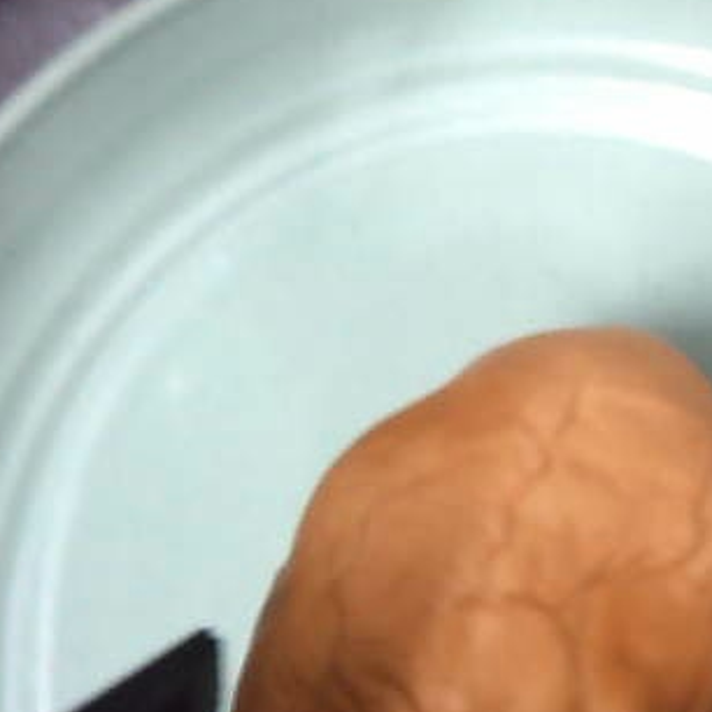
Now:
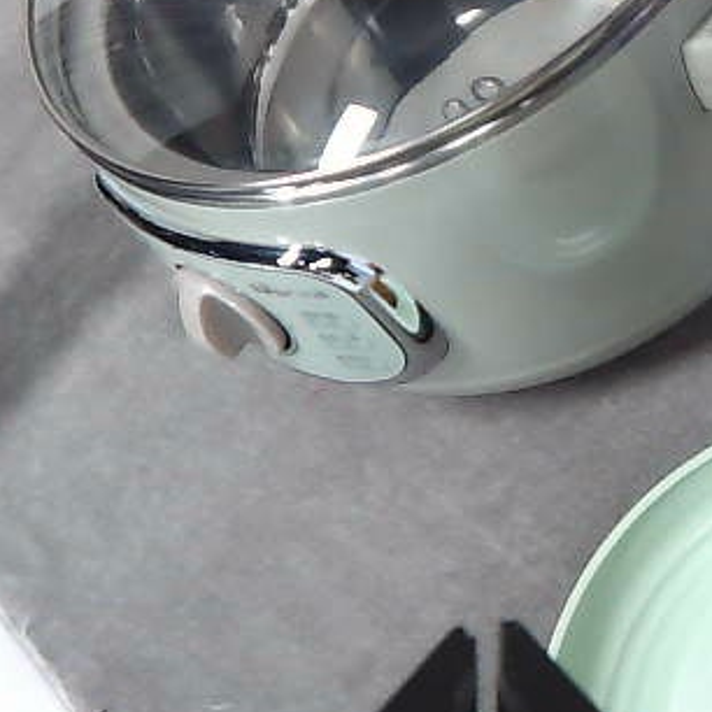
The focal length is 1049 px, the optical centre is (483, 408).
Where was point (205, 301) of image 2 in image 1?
out of view
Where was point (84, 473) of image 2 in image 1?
out of view
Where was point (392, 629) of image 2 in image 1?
out of view
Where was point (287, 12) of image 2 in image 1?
out of view
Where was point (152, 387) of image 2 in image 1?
out of view
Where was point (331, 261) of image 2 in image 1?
out of view
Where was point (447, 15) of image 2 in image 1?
out of view
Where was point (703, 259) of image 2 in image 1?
out of view
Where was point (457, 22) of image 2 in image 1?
out of view
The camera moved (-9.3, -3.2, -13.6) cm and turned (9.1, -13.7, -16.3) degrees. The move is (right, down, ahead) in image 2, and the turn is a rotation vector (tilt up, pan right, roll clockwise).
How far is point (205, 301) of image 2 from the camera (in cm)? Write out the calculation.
In image 1: out of view, so can't triangulate
Depth by eye ≈ 30.6 cm
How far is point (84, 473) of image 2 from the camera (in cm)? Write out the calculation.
In image 1: out of view, so can't triangulate
Depth by eye ≈ 43.3 cm
